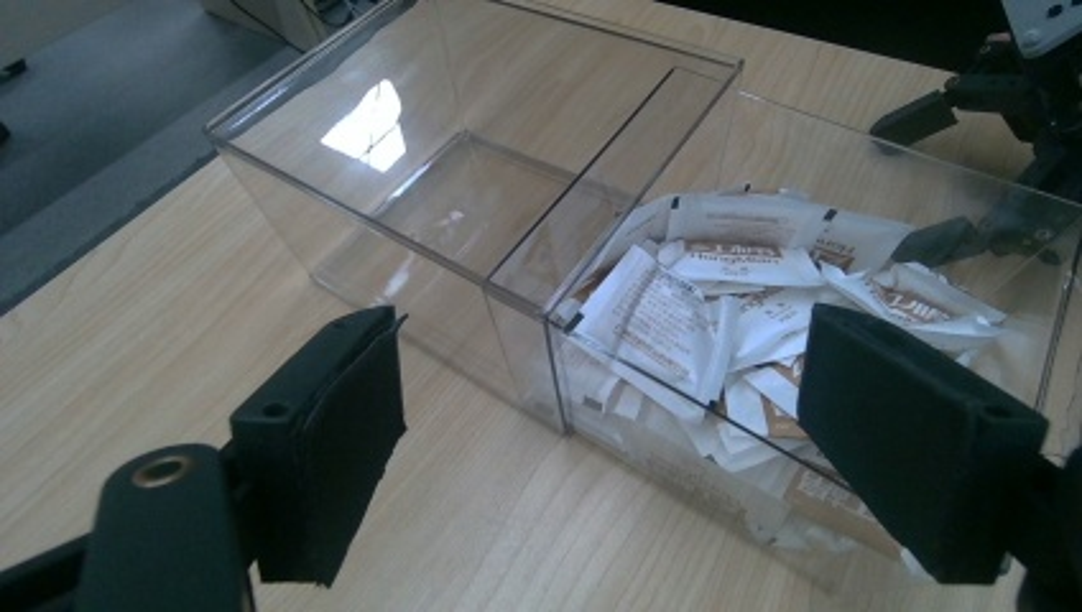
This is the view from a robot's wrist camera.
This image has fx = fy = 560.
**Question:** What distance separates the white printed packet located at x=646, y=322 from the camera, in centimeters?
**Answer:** 22 cm

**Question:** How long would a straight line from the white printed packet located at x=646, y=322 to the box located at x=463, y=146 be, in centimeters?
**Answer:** 23 cm

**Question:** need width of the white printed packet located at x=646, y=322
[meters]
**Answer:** 0.04 m

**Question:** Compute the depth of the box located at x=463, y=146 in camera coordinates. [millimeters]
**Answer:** 390 mm

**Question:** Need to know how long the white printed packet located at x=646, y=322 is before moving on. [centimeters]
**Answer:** 6 cm

